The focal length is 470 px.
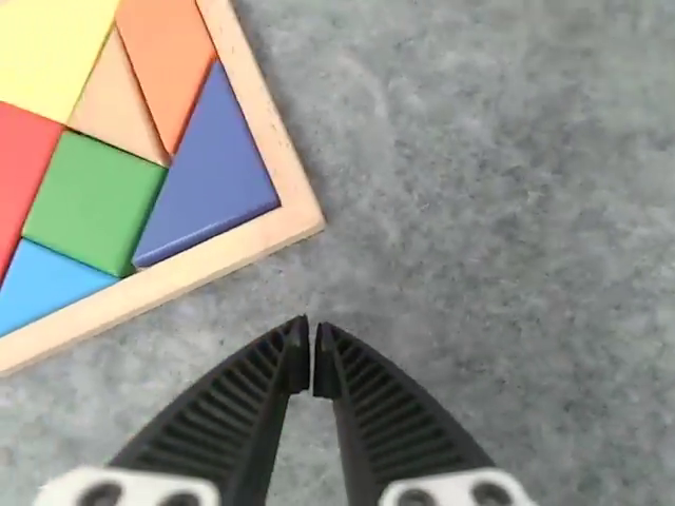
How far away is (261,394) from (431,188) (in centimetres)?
7.6

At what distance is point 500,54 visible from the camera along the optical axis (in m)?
0.140

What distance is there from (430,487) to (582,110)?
11.2 cm

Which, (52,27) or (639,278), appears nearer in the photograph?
(639,278)

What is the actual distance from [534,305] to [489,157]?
0.044 meters

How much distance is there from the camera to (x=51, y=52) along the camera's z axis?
14.9 cm

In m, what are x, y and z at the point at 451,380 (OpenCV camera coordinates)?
(0.029, 0.035, 0.132)

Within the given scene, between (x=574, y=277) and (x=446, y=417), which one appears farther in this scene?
(x=574, y=277)

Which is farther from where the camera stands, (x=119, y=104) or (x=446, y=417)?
(x=119, y=104)

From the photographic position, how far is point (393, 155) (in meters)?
0.141

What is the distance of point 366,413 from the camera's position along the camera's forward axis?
3.66 inches

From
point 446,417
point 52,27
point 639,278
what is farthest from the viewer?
point 52,27

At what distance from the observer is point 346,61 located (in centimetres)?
14.6

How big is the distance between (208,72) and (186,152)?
0.025m

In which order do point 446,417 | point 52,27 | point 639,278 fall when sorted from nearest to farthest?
point 446,417 < point 639,278 < point 52,27

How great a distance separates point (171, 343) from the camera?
0.475 feet

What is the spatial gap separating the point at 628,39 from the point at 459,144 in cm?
5.6

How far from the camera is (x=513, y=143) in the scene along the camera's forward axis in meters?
0.137

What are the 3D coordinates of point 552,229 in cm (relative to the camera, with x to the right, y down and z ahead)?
(5.7, -0.7, 13.3)

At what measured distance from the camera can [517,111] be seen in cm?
13.8

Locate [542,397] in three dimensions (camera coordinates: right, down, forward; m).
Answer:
(0.052, 0.039, 0.129)

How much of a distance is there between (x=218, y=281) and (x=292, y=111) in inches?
2.26

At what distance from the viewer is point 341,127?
0.145 meters
